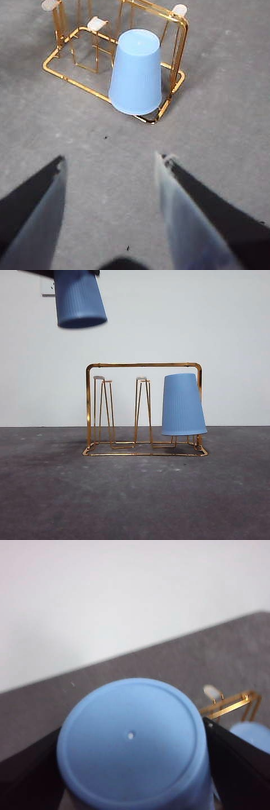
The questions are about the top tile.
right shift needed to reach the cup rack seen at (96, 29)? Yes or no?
no
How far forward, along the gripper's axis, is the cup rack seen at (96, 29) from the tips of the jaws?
~409 millimetres
